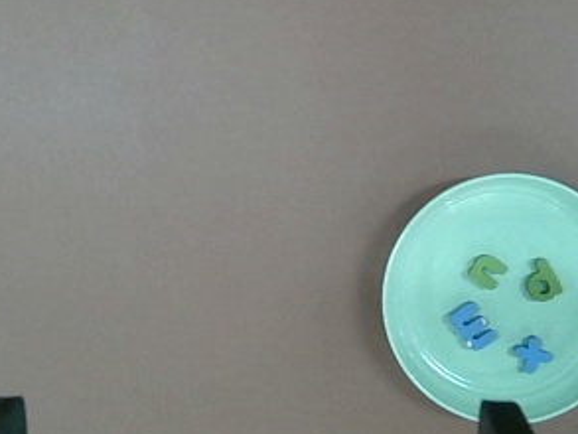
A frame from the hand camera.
(1) Depth to point (251, 46), please.
Solution: About 616mm
(2) Has point (577, 91) got more than 300mm of space between it and the camera?
Solution: Yes
(3) Are the camera and point (460, 360) separated by more than 300mm?
Solution: Yes
(4) Determine whether point (115, 227) is positioned at a distance of less than 1300mm from the camera.
Solution: Yes
